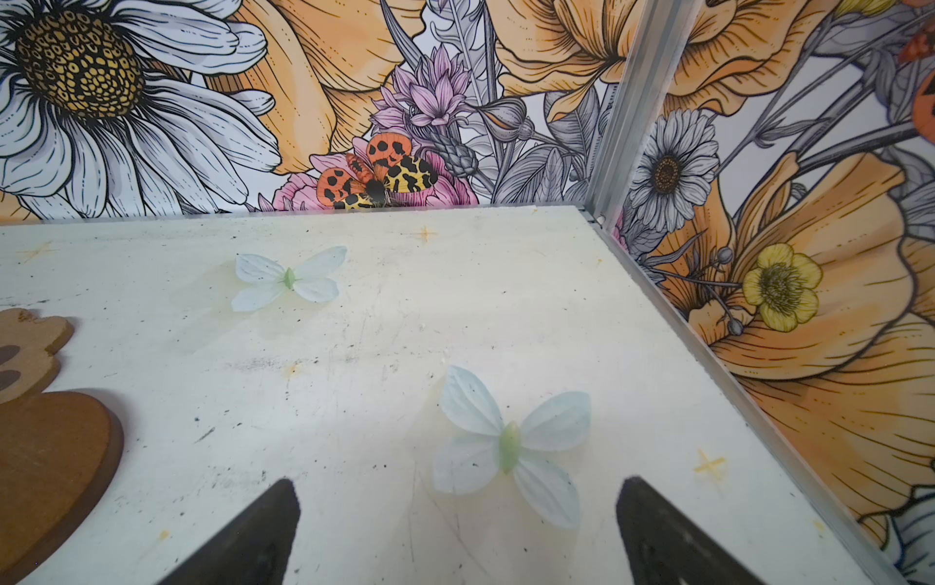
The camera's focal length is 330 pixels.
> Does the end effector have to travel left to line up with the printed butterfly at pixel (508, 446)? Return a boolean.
False
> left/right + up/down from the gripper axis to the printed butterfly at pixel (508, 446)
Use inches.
You'd move 1.3 inches right and 3.0 inches down.
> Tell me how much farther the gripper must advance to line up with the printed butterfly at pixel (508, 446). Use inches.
That'd be 3.4 inches.
